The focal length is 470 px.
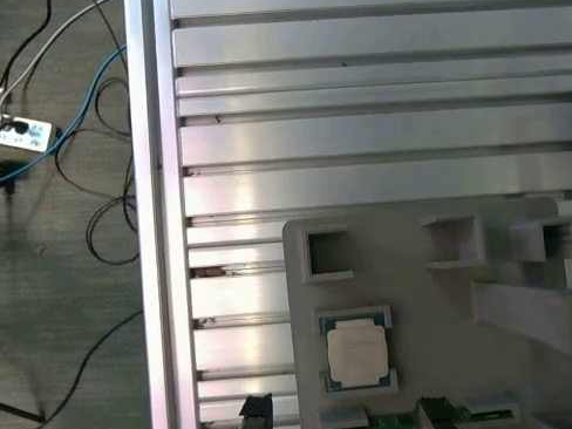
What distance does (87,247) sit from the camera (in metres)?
1.208

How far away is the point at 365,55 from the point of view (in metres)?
0.372

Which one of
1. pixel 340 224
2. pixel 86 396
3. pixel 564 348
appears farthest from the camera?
pixel 86 396

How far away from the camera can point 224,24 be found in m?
0.381

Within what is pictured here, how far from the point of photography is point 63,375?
3.893 ft

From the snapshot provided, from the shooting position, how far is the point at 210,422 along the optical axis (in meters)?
0.356

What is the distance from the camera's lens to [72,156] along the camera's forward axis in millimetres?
1226

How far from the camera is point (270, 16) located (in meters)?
0.379

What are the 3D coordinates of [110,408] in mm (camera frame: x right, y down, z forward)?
(-442, 491, 1175)

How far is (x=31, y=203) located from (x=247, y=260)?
3.473ft

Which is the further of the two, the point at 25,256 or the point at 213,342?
the point at 25,256

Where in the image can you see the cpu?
[356, 355]

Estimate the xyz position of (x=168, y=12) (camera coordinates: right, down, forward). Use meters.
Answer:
(-0.093, -0.160, 0.381)

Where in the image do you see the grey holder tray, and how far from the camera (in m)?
(414, 288), 0.348 m

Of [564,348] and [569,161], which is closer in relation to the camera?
[564,348]

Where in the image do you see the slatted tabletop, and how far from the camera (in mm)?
(354, 66), 373 mm

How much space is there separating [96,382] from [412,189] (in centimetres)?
109.7

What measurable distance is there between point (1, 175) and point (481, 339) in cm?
122.1

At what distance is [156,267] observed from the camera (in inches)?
14.29

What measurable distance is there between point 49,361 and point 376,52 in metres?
1.171
